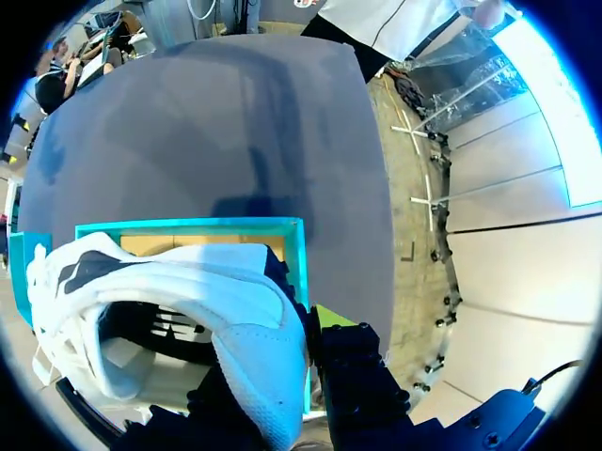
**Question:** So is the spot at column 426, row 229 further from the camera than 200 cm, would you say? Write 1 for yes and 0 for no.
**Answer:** 0

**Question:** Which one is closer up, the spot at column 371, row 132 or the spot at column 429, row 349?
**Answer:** The spot at column 371, row 132

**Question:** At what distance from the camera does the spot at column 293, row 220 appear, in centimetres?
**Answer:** 22 cm

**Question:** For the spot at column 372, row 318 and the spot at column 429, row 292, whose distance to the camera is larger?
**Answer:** The spot at column 429, row 292

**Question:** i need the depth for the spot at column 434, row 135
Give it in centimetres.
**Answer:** 140 cm

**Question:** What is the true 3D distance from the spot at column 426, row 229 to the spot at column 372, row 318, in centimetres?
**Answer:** 129 cm

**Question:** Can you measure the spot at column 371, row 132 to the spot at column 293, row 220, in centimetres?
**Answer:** 35 cm

